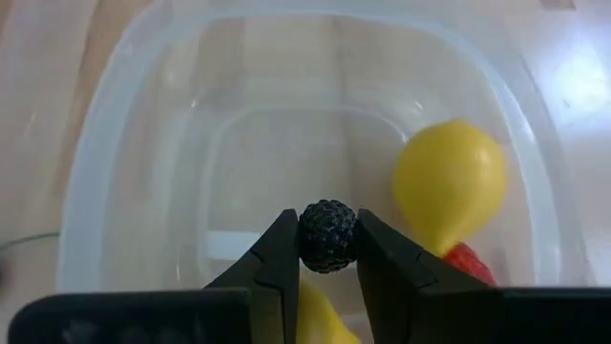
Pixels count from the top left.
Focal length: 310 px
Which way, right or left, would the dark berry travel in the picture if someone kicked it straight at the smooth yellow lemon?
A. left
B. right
B. right

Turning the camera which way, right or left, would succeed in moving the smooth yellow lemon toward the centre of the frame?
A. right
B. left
A. right

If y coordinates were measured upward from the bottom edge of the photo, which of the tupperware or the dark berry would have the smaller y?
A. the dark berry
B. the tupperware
A. the dark berry

